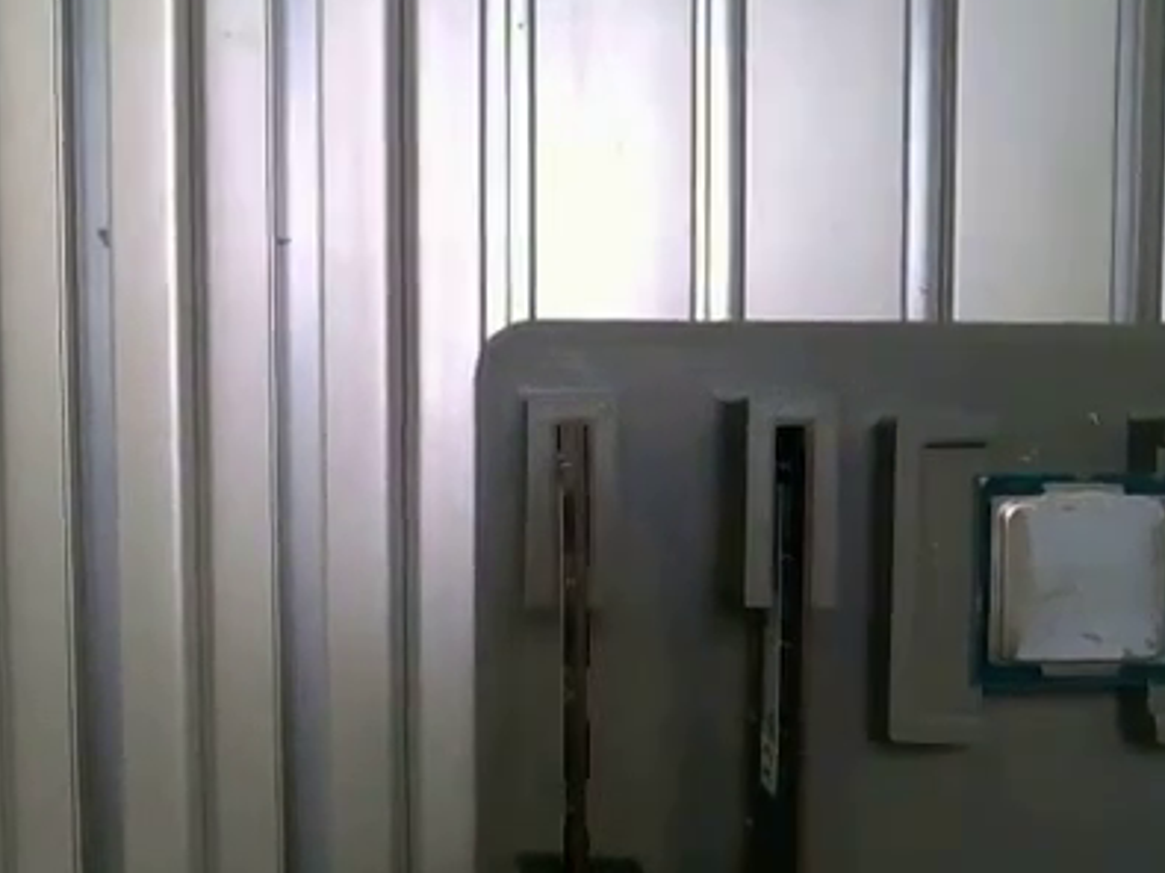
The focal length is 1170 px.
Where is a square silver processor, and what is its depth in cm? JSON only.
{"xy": [1083, 585], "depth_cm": 19.9}
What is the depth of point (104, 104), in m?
0.216
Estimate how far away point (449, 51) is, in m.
0.214
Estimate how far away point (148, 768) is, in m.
0.223
